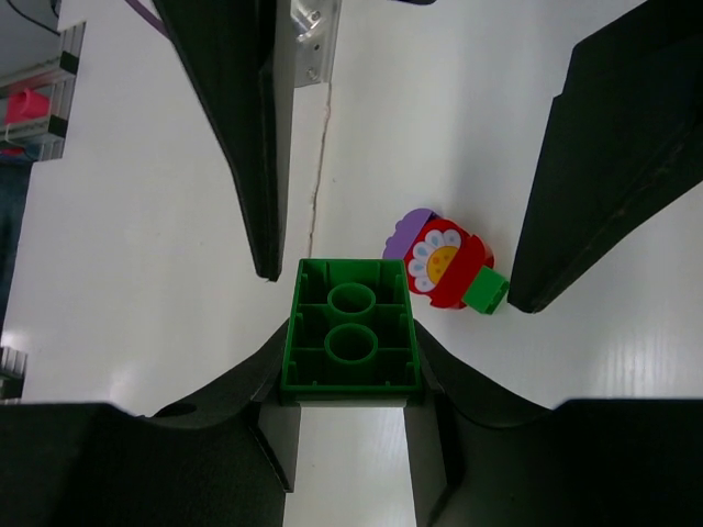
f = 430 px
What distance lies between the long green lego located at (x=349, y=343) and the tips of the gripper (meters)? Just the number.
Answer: 0.036
